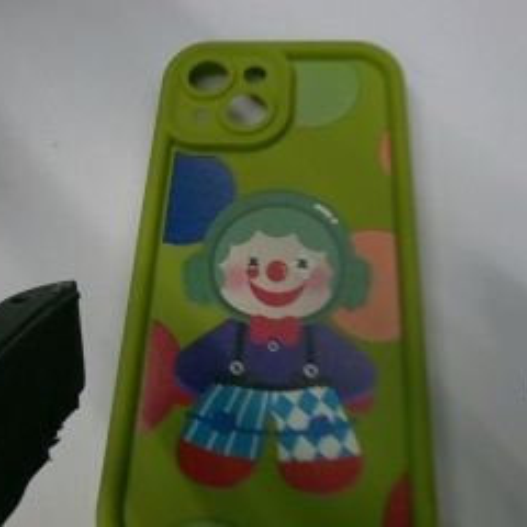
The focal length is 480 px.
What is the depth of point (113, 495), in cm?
10.7
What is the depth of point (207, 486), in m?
0.107
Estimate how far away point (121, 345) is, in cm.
12.0
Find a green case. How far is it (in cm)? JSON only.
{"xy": [271, 422], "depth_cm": 11.1}
